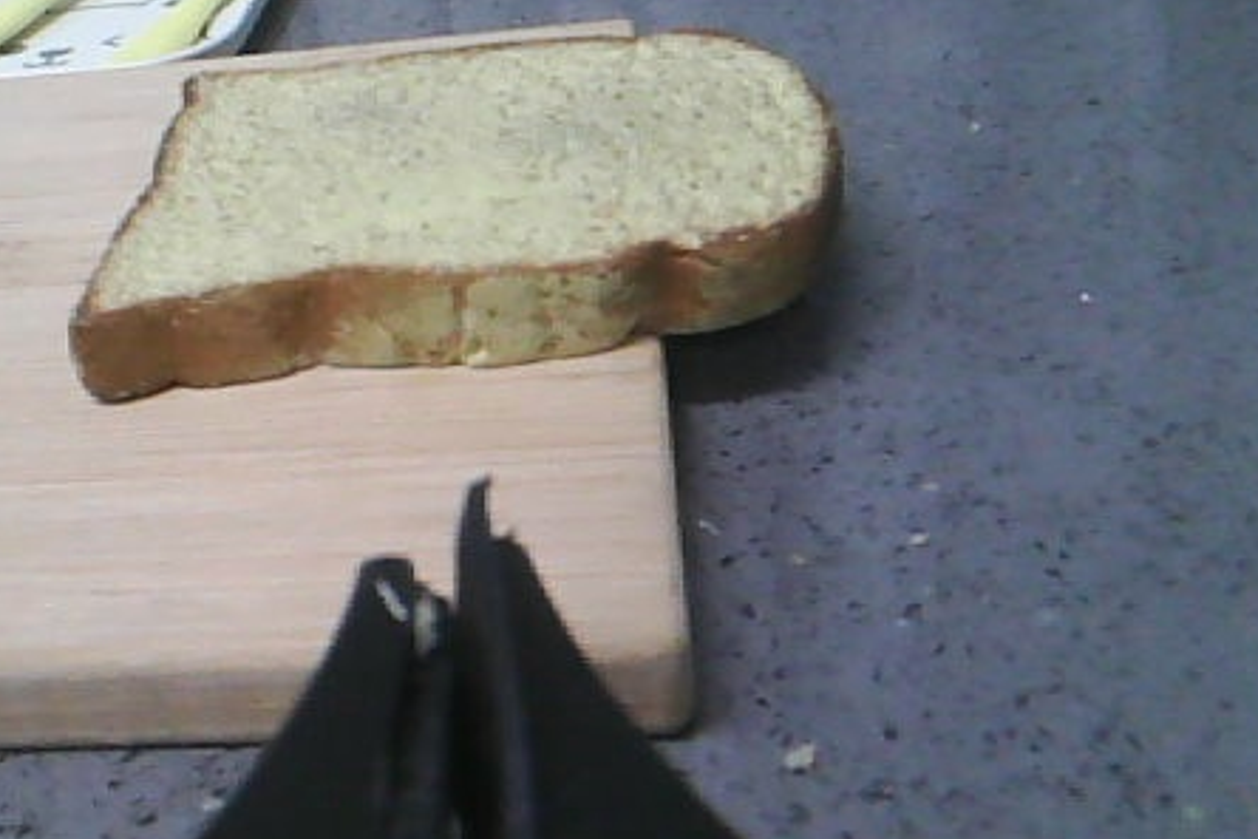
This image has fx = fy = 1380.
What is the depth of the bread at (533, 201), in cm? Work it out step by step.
Actual span ~ 13.8 cm
Edges: (113, 239), (838, 174)
Span in the image = sqrt((838 - 113)**2 + (239 - 174)**2) = 728 px
Distance from the camera = focal length * actual span / span in the image = 1380 * 13.8 / 728 = 26.2 cm
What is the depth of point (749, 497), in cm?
23.3
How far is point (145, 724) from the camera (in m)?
0.200
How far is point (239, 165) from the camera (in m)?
0.296
